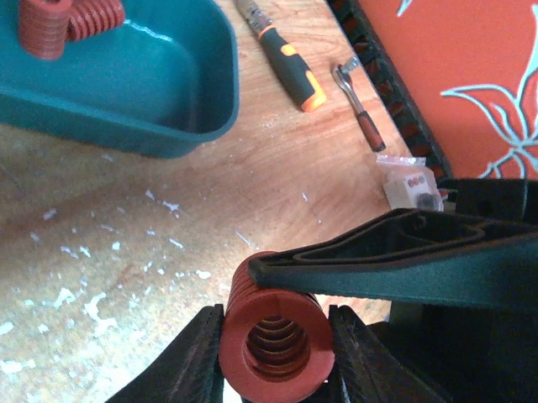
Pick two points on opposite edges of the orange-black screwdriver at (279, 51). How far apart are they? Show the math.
True size ≈ 3.2 cm
Opposite edges: (268, 59), (290, 45)
Apparent size = √((290 - 268)² + (59 - 45)²) = 26 px
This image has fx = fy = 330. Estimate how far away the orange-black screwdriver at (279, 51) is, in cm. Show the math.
Depth = focal length · true size / apparent size = 330 · 3.2 / 26 = 40.6 cm
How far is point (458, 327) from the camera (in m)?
0.113
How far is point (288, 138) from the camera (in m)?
0.405
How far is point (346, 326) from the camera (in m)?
0.076
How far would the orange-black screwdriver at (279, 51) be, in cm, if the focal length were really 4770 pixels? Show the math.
Depth = focal length · true size / apparent size = 4770 · 3.2 / 26 = 587.1 cm
